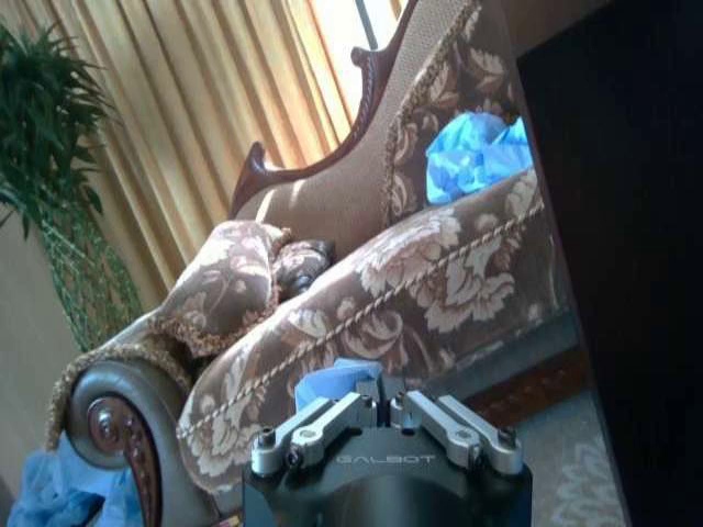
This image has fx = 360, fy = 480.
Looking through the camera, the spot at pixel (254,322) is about 1.03 meters away.
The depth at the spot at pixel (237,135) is 2.36 meters.
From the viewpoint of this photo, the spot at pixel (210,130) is 2.37 meters away.
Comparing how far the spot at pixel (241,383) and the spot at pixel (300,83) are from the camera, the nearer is the spot at pixel (241,383).
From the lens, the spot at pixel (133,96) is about 2.35 meters away.
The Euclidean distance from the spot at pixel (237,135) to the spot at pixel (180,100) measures 0.41 meters.
